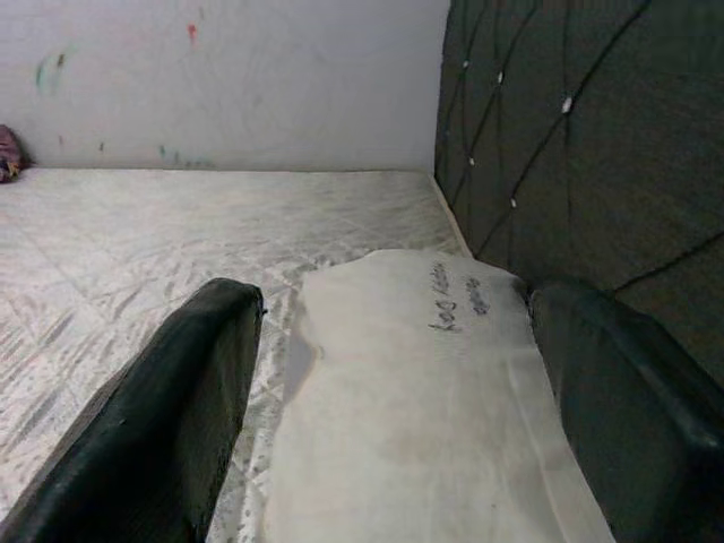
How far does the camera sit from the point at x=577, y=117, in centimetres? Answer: Depth: 53.3 cm.
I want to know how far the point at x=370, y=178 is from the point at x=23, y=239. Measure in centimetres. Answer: The distance is about 86.7 cm.
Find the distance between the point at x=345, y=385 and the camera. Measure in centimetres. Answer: It's roughly 41.0 cm from the lens.
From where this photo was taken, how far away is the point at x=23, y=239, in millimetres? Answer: I'd estimate 990 mm.
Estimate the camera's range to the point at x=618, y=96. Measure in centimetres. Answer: Somewhere near 45.8 cm.
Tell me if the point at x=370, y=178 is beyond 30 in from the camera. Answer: Yes.
